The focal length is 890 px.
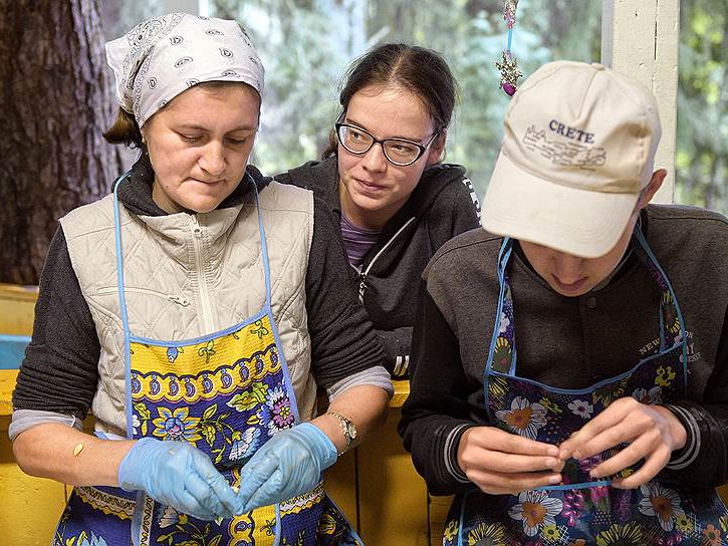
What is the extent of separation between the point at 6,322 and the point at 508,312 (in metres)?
2.47

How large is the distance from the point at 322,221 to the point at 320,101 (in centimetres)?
337

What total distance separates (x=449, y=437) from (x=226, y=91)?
1.99ft

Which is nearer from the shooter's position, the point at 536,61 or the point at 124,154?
the point at 124,154

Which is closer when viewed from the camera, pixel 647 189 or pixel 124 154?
pixel 647 189

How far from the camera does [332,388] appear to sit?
1526 mm

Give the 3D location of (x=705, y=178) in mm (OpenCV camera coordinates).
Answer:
(1701, -473, 4445)

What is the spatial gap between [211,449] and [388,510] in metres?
0.42

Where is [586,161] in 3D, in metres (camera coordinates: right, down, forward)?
(0.27, -0.14, 1.09)

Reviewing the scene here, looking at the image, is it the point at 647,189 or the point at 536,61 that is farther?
the point at 536,61

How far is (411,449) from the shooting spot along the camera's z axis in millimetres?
1401

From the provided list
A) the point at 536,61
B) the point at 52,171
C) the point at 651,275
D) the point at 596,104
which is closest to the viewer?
the point at 596,104

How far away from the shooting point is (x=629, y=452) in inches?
46.3

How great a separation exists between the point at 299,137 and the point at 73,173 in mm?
1569

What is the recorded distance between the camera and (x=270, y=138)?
15.9 ft

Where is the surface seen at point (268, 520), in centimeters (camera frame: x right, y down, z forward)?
(-15, 39, 142)

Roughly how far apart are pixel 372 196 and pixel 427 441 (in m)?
0.56

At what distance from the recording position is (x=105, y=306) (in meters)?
1.38

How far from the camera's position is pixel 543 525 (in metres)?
1.36

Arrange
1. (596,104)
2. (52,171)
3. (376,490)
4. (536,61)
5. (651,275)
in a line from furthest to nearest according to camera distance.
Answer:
(536,61) > (52,171) > (376,490) > (651,275) > (596,104)

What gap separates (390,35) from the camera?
4.77 meters

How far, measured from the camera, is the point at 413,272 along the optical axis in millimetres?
1815

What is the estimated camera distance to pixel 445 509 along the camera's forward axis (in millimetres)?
1670
